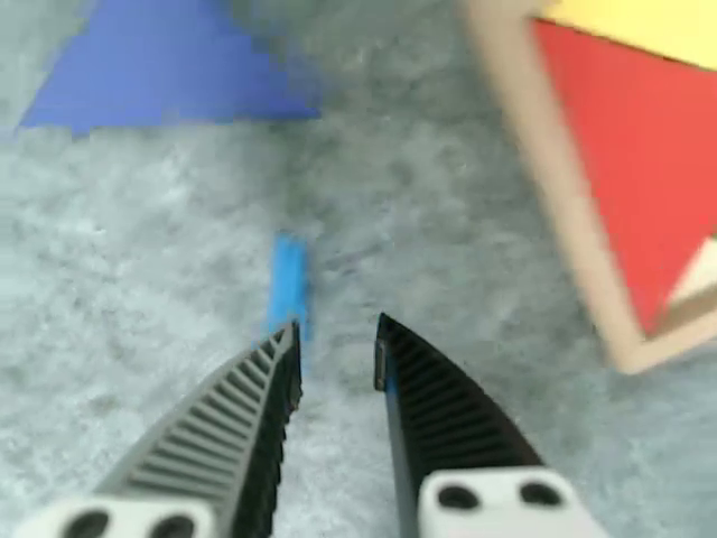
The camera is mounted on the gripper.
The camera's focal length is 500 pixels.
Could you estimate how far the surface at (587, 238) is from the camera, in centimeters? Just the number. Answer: 13.9
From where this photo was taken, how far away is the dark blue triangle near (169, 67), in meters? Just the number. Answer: 0.119
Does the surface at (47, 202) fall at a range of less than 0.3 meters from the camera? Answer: Yes.
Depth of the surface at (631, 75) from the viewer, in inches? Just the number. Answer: 4.7
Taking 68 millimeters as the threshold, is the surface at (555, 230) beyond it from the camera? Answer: Yes.
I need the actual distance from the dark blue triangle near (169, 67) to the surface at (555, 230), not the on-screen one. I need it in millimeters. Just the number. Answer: 109
